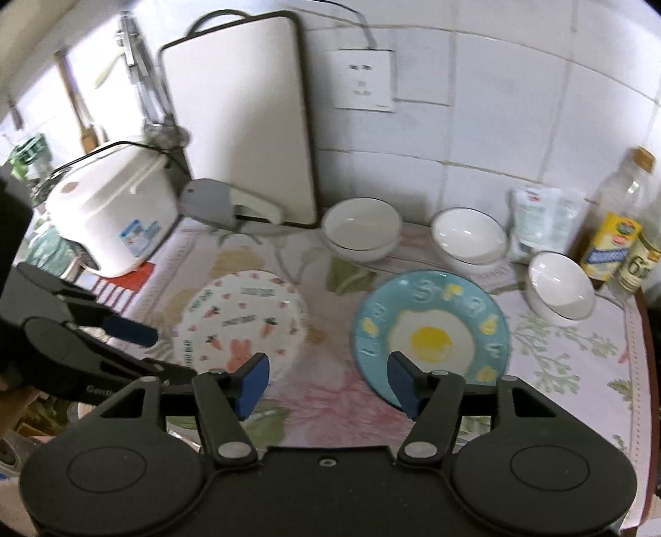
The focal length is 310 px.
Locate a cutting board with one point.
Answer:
(243,118)

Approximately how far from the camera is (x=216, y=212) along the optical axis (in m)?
0.567

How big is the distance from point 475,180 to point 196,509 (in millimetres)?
494

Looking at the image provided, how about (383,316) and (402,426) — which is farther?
(383,316)

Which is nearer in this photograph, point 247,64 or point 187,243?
point 247,64

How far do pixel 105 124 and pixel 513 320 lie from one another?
924mm

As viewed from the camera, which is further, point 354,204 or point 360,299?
point 354,204

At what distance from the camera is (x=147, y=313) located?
18.56 inches

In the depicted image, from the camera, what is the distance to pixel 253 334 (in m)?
0.414

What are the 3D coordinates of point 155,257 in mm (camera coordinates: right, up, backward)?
(-344, 26, -553)

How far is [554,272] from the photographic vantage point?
1.277 feet

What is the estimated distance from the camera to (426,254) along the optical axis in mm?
481

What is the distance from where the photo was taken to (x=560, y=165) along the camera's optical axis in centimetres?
34.5

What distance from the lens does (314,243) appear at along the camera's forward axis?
0.521 metres

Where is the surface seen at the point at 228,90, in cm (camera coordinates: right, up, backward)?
(-15.5, 27.8, -41.4)

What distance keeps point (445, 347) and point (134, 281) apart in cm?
55.0

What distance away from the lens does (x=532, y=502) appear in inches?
1.32

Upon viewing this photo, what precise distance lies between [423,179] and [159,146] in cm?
46.7
